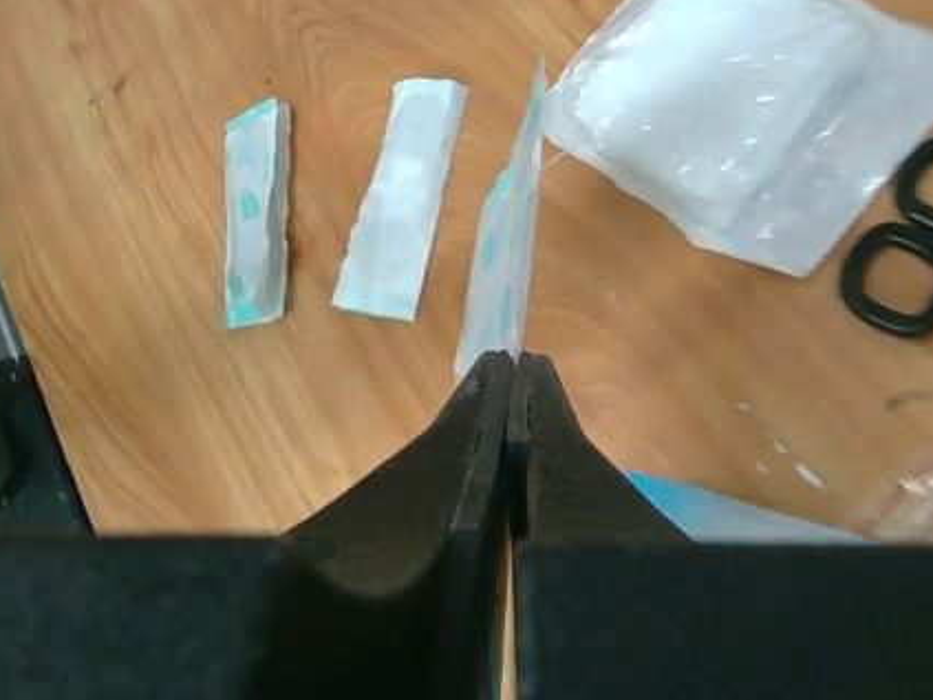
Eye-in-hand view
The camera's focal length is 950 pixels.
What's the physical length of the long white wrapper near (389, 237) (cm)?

close to 8.8 centimeters

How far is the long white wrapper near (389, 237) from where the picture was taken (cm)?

The camera is 33.4 centimeters from the long white wrapper near (389, 237).

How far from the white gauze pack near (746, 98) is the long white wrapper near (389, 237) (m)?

Best guess: 0.131 meters.

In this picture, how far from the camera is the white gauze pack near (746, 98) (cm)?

Maybe 29.1 centimeters.

